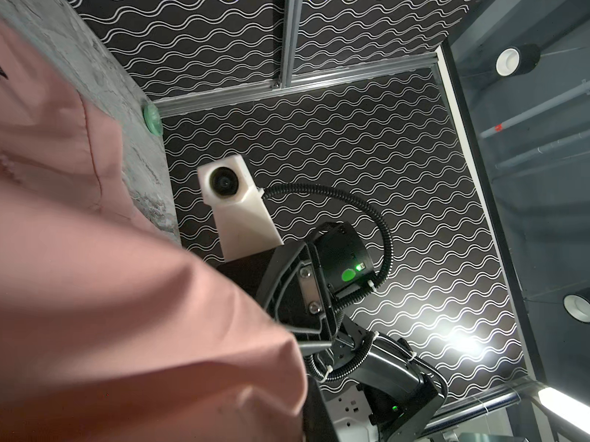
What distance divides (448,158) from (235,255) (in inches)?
34.69

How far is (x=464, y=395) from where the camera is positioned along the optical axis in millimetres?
735

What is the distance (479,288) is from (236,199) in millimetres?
897

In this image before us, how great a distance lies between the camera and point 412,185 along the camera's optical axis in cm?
79.8

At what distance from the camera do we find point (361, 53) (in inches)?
29.17

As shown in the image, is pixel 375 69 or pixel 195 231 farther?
pixel 375 69

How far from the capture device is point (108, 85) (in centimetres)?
45.3

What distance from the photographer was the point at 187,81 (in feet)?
2.21

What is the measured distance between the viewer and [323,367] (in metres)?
0.27

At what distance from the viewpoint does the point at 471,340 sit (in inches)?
29.99

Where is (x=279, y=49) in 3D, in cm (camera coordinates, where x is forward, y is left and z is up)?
(65.8, 4.3, 44.0)

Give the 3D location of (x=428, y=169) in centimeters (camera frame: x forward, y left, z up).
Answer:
(81.1, -43.7, 15.9)

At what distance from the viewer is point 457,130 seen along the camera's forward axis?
0.83m

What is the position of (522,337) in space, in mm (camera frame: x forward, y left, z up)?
(756, -679, -326)

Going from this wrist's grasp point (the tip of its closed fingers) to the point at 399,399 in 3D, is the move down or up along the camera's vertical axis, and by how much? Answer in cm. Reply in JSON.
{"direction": "down", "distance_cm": 18.7}

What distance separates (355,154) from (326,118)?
0.15 metres

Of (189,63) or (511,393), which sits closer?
(189,63)

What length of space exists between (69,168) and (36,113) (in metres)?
0.05

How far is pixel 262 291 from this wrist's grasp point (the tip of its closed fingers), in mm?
45

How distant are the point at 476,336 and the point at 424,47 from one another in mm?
867

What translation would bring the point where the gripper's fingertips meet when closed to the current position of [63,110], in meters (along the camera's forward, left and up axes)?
(0.148, 0.235, 0.154)

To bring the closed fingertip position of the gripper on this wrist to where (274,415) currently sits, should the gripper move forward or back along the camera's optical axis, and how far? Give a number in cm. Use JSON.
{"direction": "back", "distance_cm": 2.0}

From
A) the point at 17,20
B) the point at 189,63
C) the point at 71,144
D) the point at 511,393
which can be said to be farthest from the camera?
the point at 511,393

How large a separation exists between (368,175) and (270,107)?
0.37m

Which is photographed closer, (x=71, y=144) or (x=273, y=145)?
(x=71, y=144)

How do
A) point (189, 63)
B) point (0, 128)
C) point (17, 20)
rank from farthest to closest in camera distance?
point (189, 63)
point (17, 20)
point (0, 128)

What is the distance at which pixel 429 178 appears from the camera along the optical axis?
80.7 centimetres
